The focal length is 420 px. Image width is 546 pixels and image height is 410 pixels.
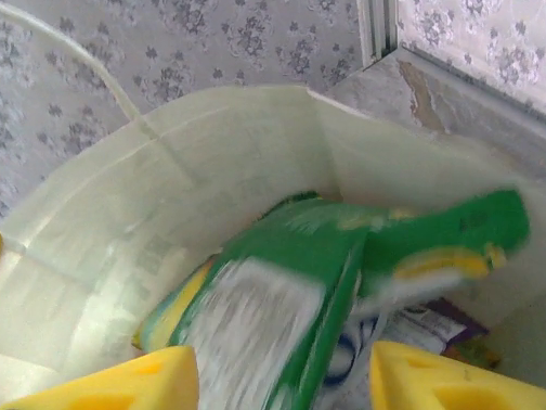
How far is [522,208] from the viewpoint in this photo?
0.461ft

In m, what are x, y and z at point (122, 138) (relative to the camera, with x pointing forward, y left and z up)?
(0.185, 0.065, 0.029)

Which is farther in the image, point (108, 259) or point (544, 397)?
point (108, 259)

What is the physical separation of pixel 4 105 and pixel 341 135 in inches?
14.25

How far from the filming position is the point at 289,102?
0.19 metres

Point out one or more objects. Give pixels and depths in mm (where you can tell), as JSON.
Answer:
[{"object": "paper bag", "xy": [203, 159], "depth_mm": 204}, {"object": "green packet", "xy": [289, 302]}, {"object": "cord handle", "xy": [62, 41]}]

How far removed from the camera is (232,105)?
0.617 feet

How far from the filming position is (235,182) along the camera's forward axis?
21.9 cm

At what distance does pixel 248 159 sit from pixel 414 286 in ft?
0.34

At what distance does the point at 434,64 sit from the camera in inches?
21.29

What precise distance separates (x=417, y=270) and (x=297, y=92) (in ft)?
0.31

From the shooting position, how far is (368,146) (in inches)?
7.83

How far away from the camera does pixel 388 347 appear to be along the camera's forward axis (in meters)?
0.09

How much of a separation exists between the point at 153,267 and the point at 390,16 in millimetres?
503

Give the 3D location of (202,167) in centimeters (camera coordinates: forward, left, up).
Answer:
(20.7, 3.5, 1.8)

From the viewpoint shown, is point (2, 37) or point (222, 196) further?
point (2, 37)

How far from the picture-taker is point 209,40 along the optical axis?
48.3 centimetres
